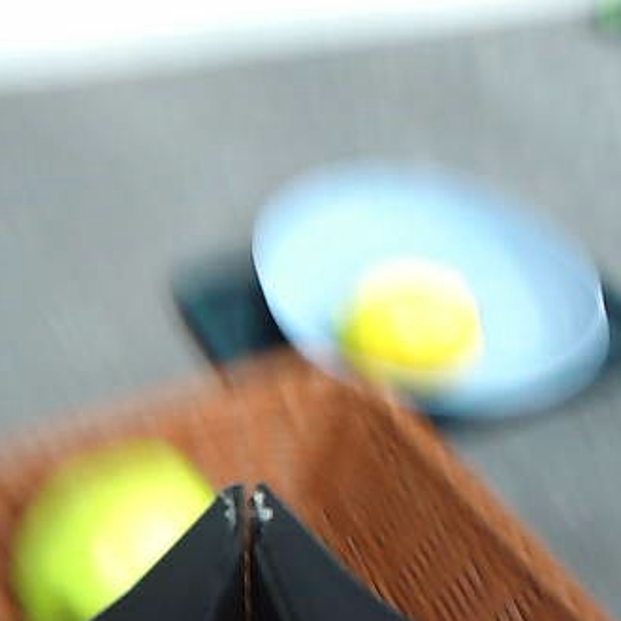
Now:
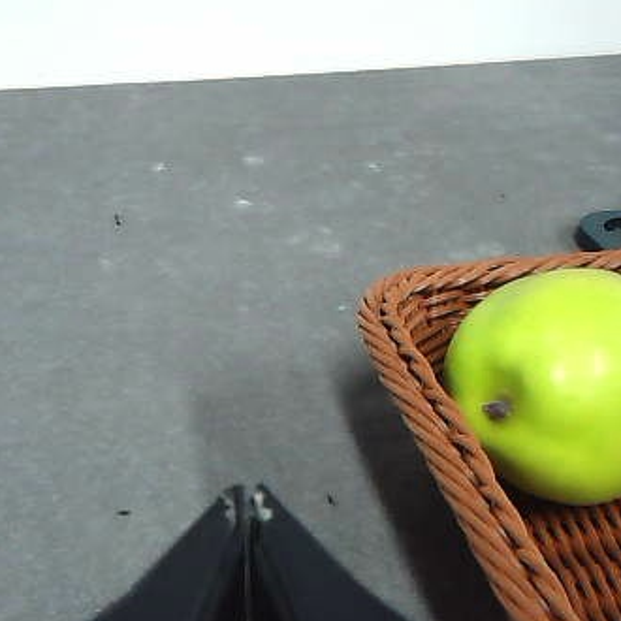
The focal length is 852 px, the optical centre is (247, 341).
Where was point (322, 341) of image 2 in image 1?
out of view
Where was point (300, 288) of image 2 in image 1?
out of view
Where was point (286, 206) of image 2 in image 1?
out of view
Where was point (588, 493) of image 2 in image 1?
out of view
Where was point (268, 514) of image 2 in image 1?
on the gripper
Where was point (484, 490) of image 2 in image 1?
out of view
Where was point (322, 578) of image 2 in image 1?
on the gripper
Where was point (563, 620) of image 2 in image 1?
out of view
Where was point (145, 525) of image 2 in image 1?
out of view
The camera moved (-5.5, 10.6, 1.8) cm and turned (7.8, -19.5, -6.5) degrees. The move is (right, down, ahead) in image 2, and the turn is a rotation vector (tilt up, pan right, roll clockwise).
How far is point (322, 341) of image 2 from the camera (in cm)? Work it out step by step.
Match in image 1: out of view, so can't triangulate
Depth by eye ≈ 39.0 cm
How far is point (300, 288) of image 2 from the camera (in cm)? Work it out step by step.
Match in image 1: out of view, so can't triangulate
Depth by eye ≈ 43.2 cm
